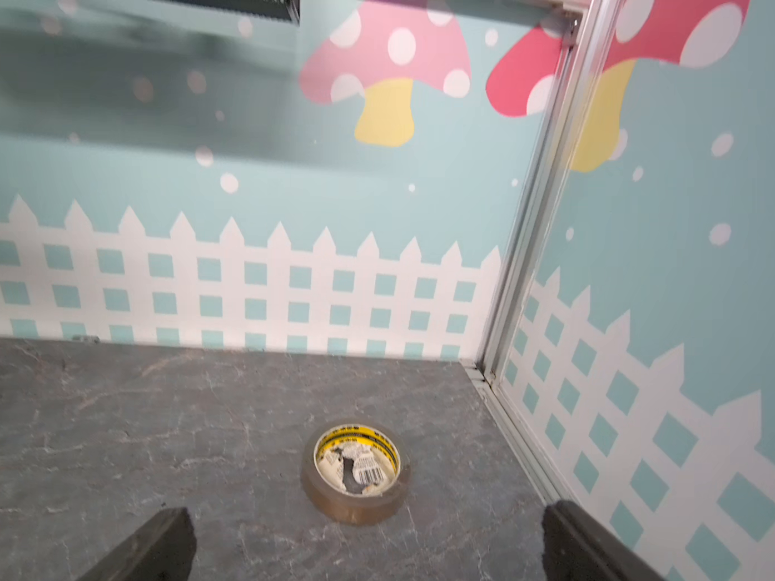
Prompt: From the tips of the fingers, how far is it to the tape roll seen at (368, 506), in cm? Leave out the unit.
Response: 23.1

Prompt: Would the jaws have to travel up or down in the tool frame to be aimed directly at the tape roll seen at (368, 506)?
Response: down

